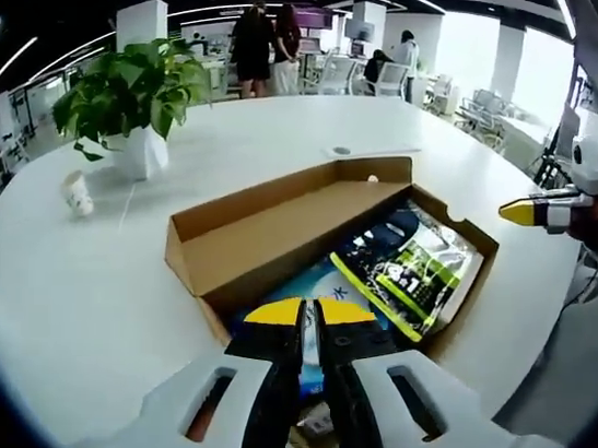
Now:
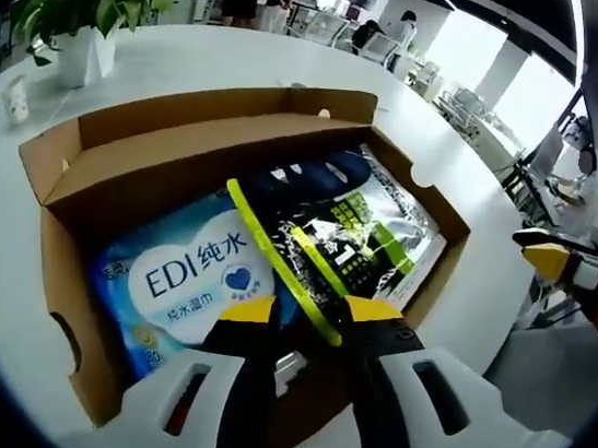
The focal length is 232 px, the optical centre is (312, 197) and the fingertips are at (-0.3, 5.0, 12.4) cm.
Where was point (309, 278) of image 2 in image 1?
[393, 304]
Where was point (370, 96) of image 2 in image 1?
[405, 159]
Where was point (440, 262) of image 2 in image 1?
[479, 274]
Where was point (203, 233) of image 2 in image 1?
[316, 291]
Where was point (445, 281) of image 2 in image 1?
[481, 287]
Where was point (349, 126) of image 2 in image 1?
[396, 190]
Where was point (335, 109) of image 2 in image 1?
[380, 174]
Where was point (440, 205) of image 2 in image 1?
[472, 232]
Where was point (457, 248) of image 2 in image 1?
[490, 260]
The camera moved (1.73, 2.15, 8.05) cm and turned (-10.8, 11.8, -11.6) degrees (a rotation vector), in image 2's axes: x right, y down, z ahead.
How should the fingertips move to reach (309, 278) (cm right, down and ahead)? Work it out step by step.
Same point in image 1: (393, 304)
Lens distortion: too large to triangulate
Depth ≈ 13.4 cm
Right of the camera ≈ -0.2 cm
Down from the camera ≈ 4.9 cm
Offset = (right, down, depth) − fingertips = (-0.2, 4.9, 13.4) − (-0.3, 5.0, 12.4) = (0.1, -0.1, 1.0) cm
If I closed now, would that point be between the fingertips? maybe
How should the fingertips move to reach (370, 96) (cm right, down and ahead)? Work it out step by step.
Same point in image 1: (405, 159)
Lens distortion: too large to triangulate
Depth ≈ 24.0 cm
Right of the camera ≈ 6.5 cm
Down from the camera ≈ -11.4 cm
Offset = (right, down, depth) − fingertips = (6.5, -11.4, 24.0) − (-0.3, 5.0, 12.4) = (6.8, -16.4, 11.6) cm
If I closed now, would that point be between the fingertips? no
